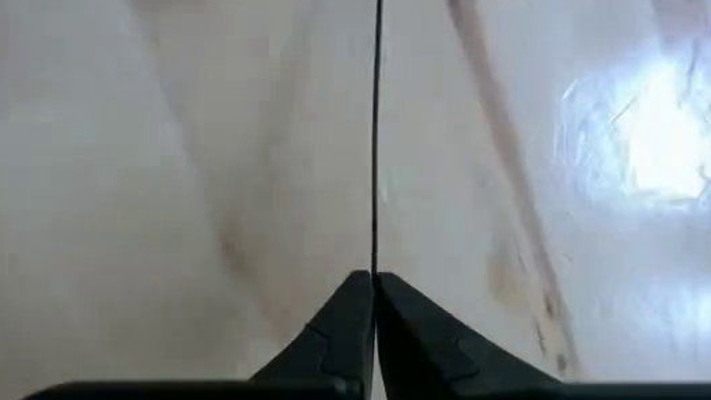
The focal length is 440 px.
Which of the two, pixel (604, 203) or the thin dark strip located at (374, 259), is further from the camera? pixel (604, 203)
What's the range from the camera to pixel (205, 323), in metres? 0.113
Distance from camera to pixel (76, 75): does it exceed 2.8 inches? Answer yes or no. Yes
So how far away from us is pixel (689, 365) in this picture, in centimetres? 18.1
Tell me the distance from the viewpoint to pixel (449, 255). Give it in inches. 5.5
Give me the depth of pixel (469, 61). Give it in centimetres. 14.5
